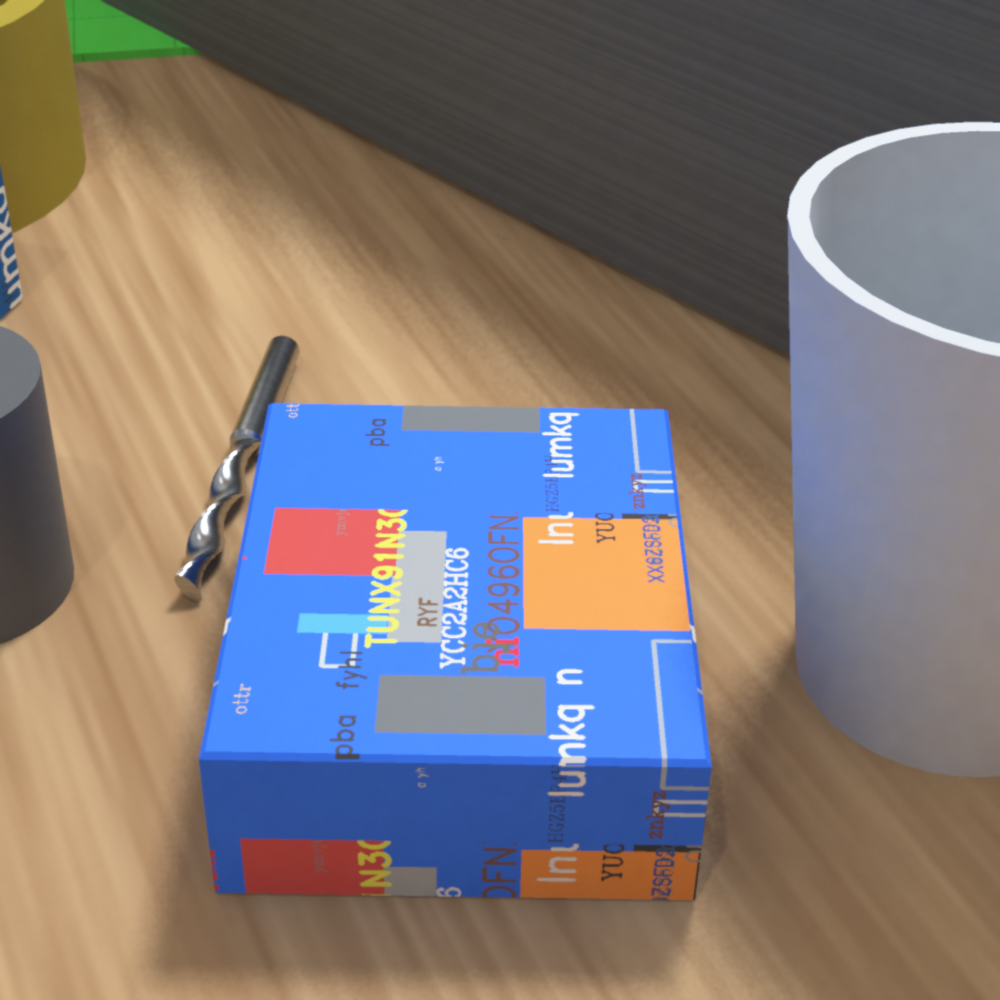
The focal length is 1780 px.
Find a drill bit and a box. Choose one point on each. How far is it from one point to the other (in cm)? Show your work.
Drill bit: at (234, 465), depth ≈ 33.3 cm
Box: at (459, 660), depth ≈ 25.6 cm
Gap across the image ≈ 5.3 cm
Depth gap = 33.3 − 25.6 = 7.7 cm
Straight-line distance = √(gap across the image² + depth gap²) = √(5.3² + 7.7²) = 9.3 cm
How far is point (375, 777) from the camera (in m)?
0.242
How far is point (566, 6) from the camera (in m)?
0.379
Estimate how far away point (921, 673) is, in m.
0.265
